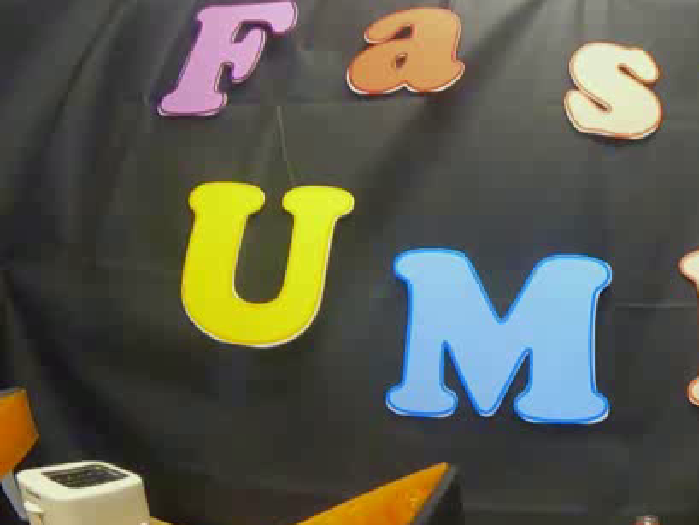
1. Find the depth of the spot at pixel (479,286). Give it in centimetres. Reply in plain English.
Around 87.7 centimeters.
2. How far is the spot at pixel (277,447) from where the picture was taken? Give it in centimetres. Reply in plain English.
Its depth is about 92.4 centimeters.
3. Is it the spot at pixel (188,188) or the spot at pixel (575,375) that's farther from the camera? Reply in plain English.
The spot at pixel (188,188) is further away.
4. What depth would a depth sensor at the camera report for the spot at pixel (470,361)? Give it in centimetres. Reply in plain English.
I'd estimate 85.2 centimeters.
